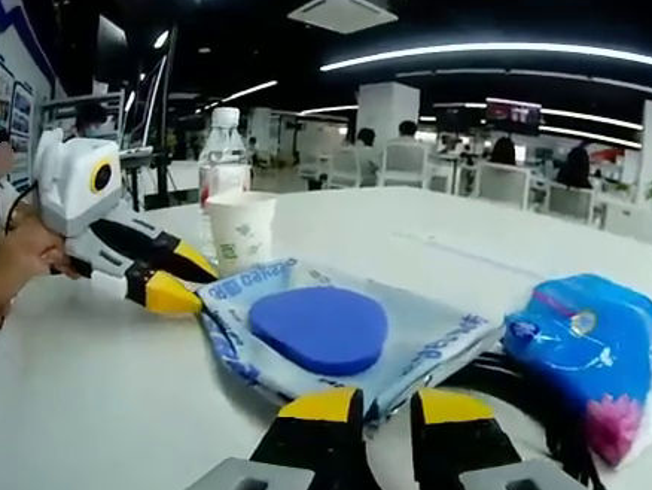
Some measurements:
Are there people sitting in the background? Yes, several people.
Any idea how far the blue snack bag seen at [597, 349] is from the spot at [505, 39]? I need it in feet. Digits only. 14.3
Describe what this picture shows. Black and yellow gripper fingers reach over a white table holding a flat blue object on a plastic package, a paper cup, a clear bottle and a bright blue packet, with a second gripper held by a hand on the left and an office-like room behind.
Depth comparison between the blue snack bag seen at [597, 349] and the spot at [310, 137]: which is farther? spot at [310, 137]
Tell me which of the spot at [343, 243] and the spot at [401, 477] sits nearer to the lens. spot at [401, 477]
